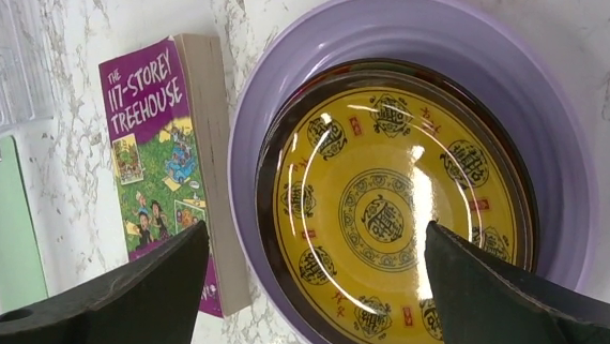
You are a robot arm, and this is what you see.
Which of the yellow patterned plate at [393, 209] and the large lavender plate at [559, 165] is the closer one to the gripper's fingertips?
The yellow patterned plate
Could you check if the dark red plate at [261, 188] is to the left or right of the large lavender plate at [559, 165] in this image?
Left
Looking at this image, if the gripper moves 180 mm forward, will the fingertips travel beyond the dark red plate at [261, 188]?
Yes
